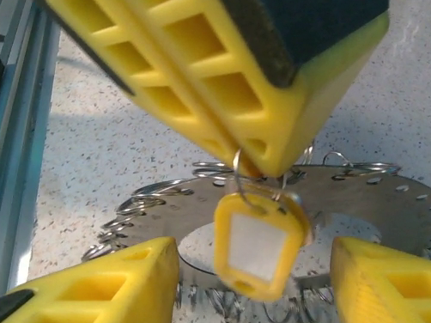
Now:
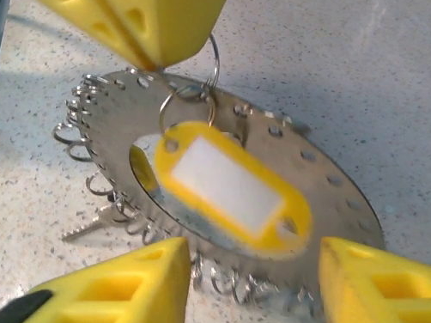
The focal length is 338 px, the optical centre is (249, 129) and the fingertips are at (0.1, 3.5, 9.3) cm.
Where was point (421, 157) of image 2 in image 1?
out of view
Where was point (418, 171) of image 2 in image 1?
out of view
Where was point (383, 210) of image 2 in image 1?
out of view
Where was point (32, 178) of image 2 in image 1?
[89, 225]
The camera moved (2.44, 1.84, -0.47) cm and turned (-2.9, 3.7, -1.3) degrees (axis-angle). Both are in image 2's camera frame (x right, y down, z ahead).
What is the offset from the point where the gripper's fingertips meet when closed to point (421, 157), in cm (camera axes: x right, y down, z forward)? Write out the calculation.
Same point in image 1: out of view, so can't triangulate
Depth by eye ≈ 28.6 cm
Right of the camera = (x − centre x) × depth / focal length = (421 − 249) × 28.6 / 338 = 14.6 cm
Down from the camera = (y − centre y) × depth / focal length = (157 − 129) × 28.6 / 338 = 2.4 cm
Offset = (right, down, depth) − fingertips = (14.6, 2.4, 28.6) − (0.1, 3.5, 9.3) = (14.5, -1.1, 19.3) cm
Between the fingers? no
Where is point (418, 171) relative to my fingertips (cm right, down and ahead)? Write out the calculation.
Same point in image 1: out of view, so can't triangulate
Depth by eye ≈ 27.6 cm
Right of the camera ≈ 14.0 cm
Down from the camera ≈ 3.4 cm
Offset = (right, down, depth) − fingertips = (14.0, 3.4, 27.6) − (0.1, 3.5, 9.3) = (13.9, -0.1, 18.3) cm
Between the fingers? no
